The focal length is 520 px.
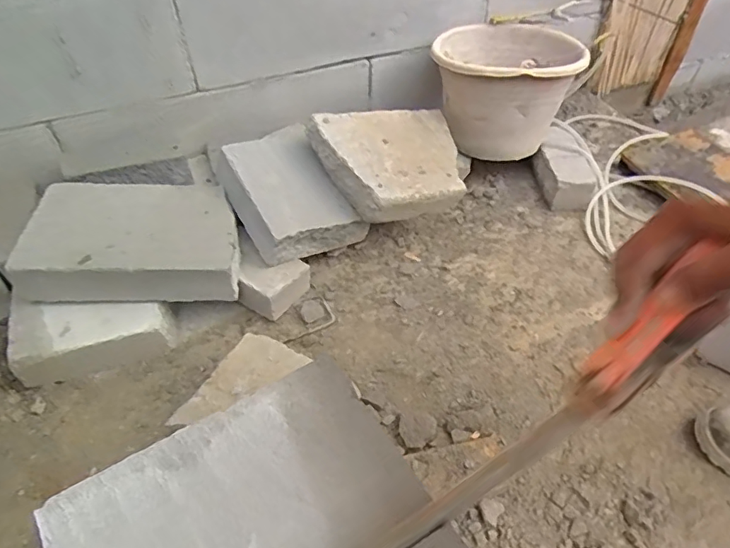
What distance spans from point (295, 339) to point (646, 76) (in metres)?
1.277

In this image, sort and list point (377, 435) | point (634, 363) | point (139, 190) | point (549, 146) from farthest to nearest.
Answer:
point (549, 146) → point (139, 190) → point (377, 435) → point (634, 363)

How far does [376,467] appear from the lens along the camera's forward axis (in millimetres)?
321

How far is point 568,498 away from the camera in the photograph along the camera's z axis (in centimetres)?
70.1

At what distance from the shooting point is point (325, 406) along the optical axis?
0.350 metres

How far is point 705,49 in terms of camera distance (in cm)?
154.2

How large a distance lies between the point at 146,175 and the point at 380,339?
0.530m

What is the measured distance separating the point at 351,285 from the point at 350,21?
514 mm

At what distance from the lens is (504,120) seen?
100.0 cm

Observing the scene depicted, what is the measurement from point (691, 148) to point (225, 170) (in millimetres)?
1021

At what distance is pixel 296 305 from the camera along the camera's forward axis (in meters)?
0.932

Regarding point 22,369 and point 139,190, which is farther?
point 139,190

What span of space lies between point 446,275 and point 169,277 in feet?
1.593

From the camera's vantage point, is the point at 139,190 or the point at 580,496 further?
the point at 139,190

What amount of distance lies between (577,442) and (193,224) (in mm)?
682

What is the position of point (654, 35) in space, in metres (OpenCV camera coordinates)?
(0.768, -0.630, 1.372)

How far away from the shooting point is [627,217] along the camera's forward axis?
1.095m

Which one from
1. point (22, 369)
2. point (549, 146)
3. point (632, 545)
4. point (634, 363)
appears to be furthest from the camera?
point (549, 146)

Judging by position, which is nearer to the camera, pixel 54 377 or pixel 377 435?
pixel 377 435

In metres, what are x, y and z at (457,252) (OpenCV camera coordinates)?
(0.182, -0.041, 1.023)

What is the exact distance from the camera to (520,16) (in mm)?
1147

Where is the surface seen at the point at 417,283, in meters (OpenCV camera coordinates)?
(0.098, 0.019, 0.971)

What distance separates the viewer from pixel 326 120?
0.912m
